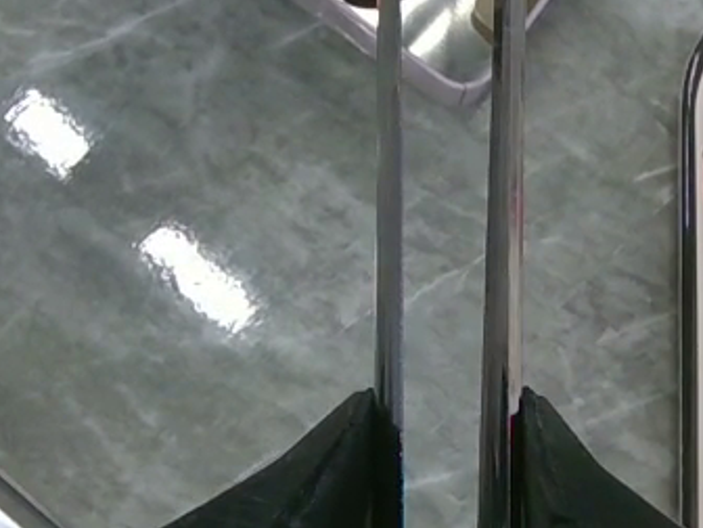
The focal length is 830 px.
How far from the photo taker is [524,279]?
307mm

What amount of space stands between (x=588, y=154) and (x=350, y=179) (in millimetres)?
90

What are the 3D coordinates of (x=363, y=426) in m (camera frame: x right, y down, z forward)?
(0.002, 0.026, 0.131)

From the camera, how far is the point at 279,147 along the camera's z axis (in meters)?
0.313

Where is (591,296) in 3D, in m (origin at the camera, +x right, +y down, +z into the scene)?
(0.092, 0.012, 0.307)

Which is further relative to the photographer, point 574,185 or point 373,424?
point 574,185

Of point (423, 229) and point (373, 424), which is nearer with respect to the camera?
point (373, 424)

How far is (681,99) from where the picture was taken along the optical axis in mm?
300

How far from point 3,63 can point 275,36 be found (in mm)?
98

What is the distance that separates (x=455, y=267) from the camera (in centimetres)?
31.1

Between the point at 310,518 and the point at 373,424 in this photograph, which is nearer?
the point at 310,518

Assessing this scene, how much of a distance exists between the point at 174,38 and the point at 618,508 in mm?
267

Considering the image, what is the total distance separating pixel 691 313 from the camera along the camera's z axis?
11.29 inches

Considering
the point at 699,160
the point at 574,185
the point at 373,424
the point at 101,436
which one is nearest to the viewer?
the point at 373,424

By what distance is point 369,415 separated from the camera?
5.31 inches

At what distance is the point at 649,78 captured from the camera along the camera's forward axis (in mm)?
300

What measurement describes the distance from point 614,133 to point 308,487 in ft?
0.790

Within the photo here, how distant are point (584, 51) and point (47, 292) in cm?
21.9

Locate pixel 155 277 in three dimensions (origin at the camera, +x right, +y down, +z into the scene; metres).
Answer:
(-0.072, 0.006, 0.321)

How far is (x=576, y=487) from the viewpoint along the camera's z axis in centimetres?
9.4

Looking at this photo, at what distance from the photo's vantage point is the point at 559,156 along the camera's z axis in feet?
1.000

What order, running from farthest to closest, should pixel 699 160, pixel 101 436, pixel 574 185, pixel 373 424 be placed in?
pixel 101 436
pixel 574 185
pixel 699 160
pixel 373 424

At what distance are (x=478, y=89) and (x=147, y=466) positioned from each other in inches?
7.44
